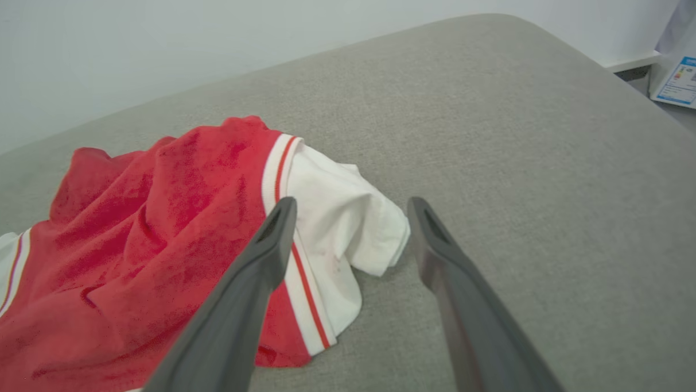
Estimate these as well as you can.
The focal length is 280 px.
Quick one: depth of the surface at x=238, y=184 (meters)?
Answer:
0.181 m
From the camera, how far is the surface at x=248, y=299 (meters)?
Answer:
0.070 m
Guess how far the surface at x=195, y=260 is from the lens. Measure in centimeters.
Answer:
16.9 cm
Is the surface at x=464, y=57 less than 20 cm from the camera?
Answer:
no
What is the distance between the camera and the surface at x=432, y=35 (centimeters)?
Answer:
37.7 cm
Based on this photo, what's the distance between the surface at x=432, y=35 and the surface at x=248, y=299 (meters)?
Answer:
0.418 m
